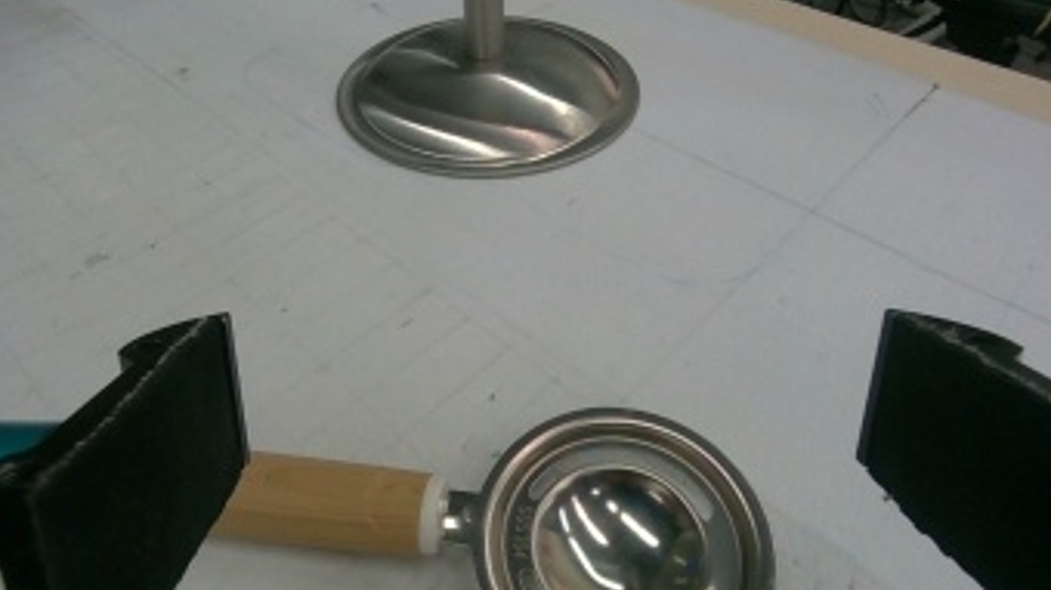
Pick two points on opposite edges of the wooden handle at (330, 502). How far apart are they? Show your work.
True size ≈ 2.1 cm
Opposite edges: (325, 548), (335, 463)
Apparent size = √((335 - 325)² + (548 - 463)²) = 86 px
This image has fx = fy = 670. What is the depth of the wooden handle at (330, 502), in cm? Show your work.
Distance from the camera = focal length · true size / apparent size = 670 · 2.1 / 86 = 16.4 cm
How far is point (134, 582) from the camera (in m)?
0.067
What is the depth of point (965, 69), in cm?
32.4
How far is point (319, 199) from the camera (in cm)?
27.5
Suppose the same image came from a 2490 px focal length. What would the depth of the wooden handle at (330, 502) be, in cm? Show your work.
Distance from the camera = focal length · true size / apparent size = 2490 · 2.1 / 86 = 60.8 cm
